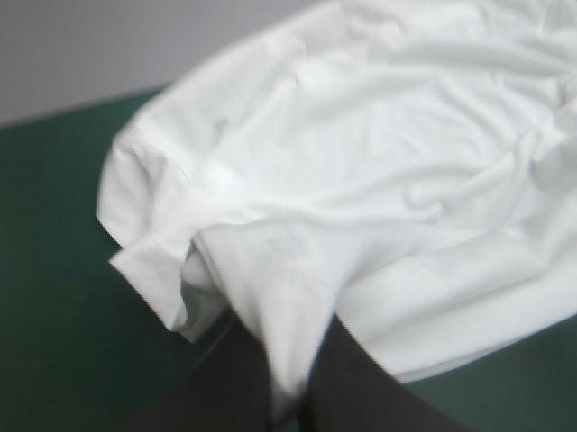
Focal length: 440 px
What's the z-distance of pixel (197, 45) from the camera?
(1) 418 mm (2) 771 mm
1
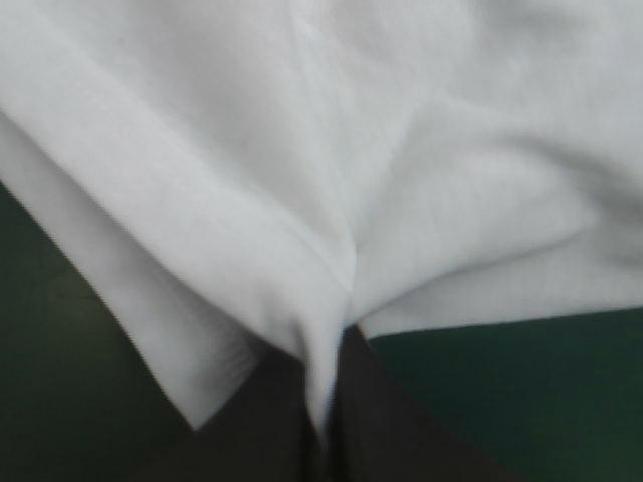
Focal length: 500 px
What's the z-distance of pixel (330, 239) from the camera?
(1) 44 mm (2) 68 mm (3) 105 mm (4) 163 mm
3
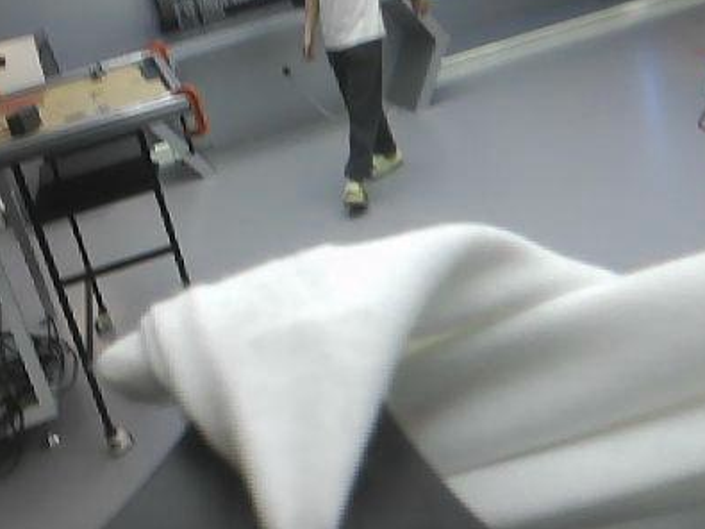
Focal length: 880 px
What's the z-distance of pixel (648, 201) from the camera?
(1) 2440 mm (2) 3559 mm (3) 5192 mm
2
